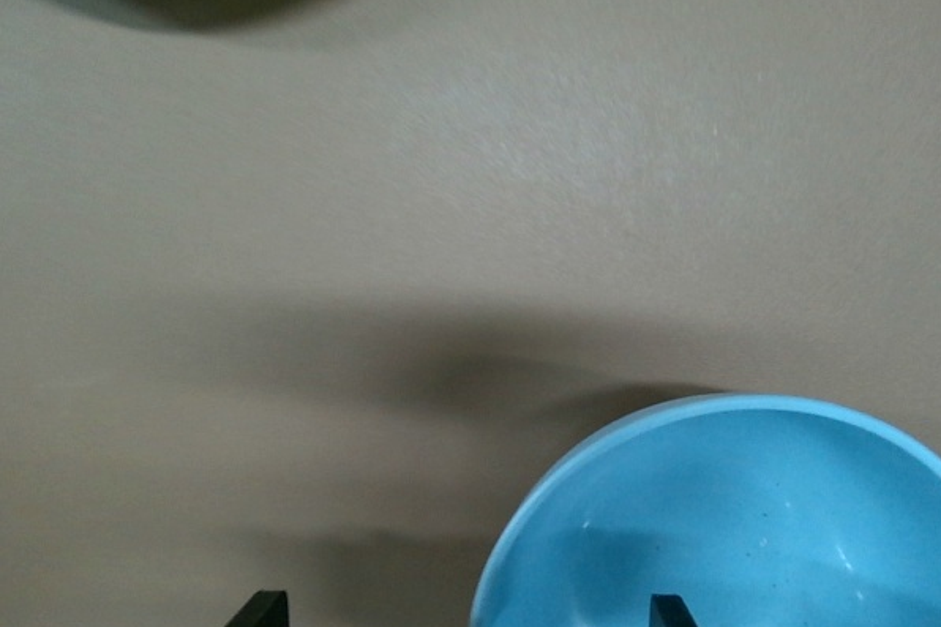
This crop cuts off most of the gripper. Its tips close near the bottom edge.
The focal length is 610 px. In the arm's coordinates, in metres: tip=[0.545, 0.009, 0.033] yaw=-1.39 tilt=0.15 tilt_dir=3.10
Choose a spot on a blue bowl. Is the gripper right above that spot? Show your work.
Blue bowl: at (837, 566)
Spot straight below the gripper: (471, 607)
Offset right in the image ≈ 0.108 m
Offset up in the image ≈ -0.002 m
Image right, in the arm's axes = (cos(yaw), sin(yaw)) = (cos(-1.39), sin(-1.39)) = (0.180, -0.984)
Image up, in the arm's axes = (-sin(yaw), cos(yaw)) = (0.984, 0.180)
Move = offset right × image right + offset up × image up = 0.108 × (0.180, -0.984) + (-0.002) × (0.984, 0.180) = (0.017, -0.107) m
Target = tip + move = (0.545, 0.009) + (0.017, -0.107) = (0.562, -0.098) m
Length of the move = √(0.017² + (-0.107)²) = 0.108 m
Lined up (within 0.02 m)? 0.108 ≥ 0.02, so no
